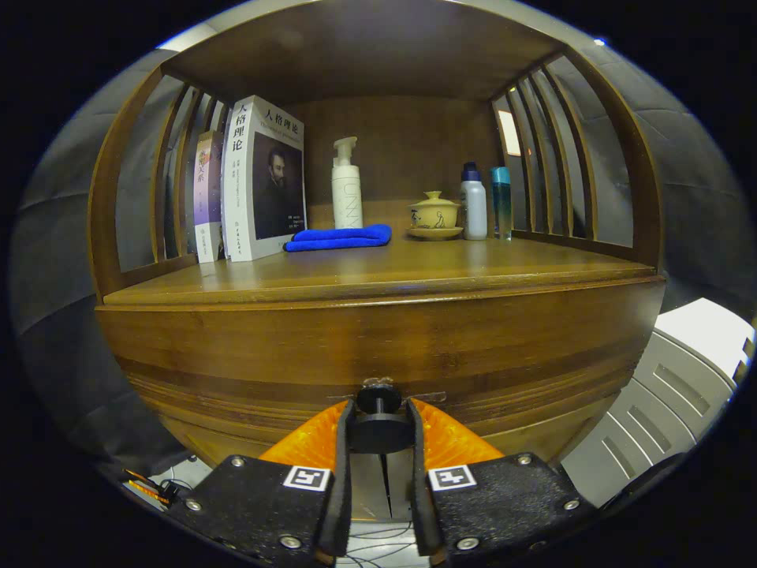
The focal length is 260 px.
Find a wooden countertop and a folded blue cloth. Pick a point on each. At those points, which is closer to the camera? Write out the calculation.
Wooden countertop: pixel (380, 273), depth ≈ 16.3 cm
Folded blue cloth: pixel (340, 237), depth ≈ 32.6 cm
Compare the depths: 16.3 < 32.6
Closer: wooden countertop
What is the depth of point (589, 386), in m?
0.157
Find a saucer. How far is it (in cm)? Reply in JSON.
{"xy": [435, 233], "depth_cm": 35.0}
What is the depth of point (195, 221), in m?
0.287
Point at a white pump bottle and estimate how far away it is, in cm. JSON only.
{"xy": [346, 184], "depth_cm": 34.3}
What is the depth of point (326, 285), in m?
0.140
